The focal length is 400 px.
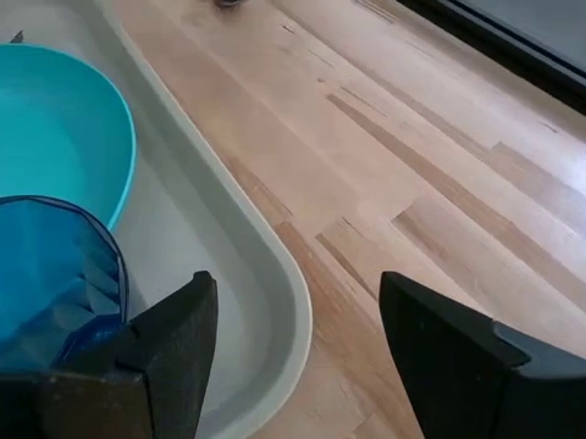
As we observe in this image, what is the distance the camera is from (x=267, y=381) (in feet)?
0.678

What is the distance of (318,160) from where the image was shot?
0.959 ft

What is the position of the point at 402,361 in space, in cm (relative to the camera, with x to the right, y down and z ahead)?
(2.5, 3.3, 9.4)

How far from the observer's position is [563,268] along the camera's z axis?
259 mm

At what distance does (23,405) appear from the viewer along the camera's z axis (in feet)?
0.112

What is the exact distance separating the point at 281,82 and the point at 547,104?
211mm

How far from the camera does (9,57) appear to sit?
293 mm

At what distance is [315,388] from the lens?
216 millimetres

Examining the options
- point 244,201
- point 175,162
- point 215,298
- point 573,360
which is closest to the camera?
point 573,360

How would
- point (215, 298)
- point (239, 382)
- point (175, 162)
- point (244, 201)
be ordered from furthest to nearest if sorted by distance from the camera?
point (175, 162), point (244, 201), point (239, 382), point (215, 298)

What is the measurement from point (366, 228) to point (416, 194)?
0.046 metres

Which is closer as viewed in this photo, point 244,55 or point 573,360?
point 573,360

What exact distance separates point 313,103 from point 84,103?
0.574 ft

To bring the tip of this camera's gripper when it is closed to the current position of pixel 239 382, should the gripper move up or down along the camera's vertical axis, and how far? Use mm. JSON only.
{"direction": "down", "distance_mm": 69}

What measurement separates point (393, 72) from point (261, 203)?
169 mm

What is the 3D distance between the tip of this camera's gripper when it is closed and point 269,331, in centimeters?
12.8

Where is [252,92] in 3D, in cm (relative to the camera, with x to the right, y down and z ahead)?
(-3.4, -10.4, 32.6)

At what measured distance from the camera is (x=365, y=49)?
0.356 metres

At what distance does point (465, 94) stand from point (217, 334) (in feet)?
0.879

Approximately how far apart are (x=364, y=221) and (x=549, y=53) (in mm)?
222

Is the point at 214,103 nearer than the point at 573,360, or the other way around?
the point at 573,360

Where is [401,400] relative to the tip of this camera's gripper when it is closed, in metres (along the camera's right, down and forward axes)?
(0.055, 0.077, 0.106)

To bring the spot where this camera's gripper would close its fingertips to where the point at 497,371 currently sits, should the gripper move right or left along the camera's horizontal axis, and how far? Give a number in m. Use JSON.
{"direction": "right", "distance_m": 0.029}

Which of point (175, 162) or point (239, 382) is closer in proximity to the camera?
point (239, 382)

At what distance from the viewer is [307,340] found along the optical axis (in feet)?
0.682

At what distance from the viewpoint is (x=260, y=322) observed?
0.758ft

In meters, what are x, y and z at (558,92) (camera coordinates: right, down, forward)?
(0.211, -0.102, 0.333)
